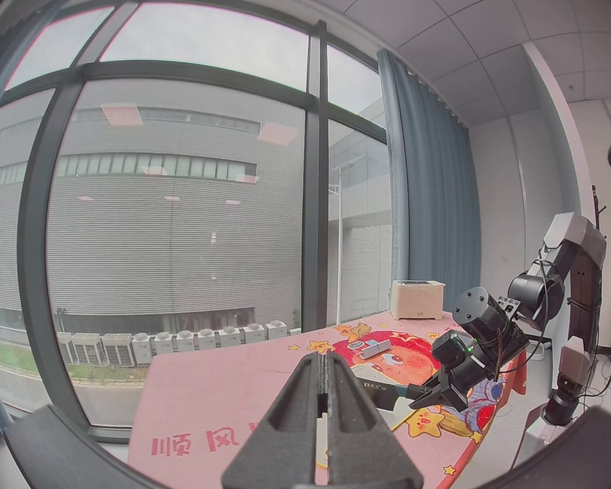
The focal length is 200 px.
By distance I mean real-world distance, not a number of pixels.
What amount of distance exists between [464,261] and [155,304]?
2683 millimetres

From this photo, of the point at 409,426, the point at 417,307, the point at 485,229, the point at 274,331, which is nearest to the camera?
the point at 409,426

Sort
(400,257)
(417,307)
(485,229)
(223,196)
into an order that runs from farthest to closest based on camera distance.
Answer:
(485,229) → (400,257) → (223,196) → (417,307)

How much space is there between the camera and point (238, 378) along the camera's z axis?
0.40m

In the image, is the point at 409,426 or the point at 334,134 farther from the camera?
the point at 334,134

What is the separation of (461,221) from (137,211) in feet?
8.63

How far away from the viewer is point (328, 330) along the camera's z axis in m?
0.69

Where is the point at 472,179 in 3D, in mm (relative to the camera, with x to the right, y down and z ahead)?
(2195, -904, 2059)

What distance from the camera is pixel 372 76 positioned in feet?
4.88

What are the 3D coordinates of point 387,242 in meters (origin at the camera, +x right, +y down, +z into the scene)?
(0.636, -0.019, 1.472)

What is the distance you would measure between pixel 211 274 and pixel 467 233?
8.237 feet

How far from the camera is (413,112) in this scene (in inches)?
49.29

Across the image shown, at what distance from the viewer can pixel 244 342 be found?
38.09 inches

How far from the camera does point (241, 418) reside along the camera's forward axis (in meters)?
0.27

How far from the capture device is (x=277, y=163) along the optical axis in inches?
42.97

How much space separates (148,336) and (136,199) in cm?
65.3

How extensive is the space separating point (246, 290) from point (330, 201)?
2.370ft

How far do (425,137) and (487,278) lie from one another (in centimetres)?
207.2

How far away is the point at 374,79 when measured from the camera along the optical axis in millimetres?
1490

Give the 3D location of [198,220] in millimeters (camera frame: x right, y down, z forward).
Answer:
(-516, -119, 895)

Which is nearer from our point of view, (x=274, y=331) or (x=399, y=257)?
(x=274, y=331)

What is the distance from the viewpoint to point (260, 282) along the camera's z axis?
3.418ft

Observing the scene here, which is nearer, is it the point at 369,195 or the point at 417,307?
the point at 417,307
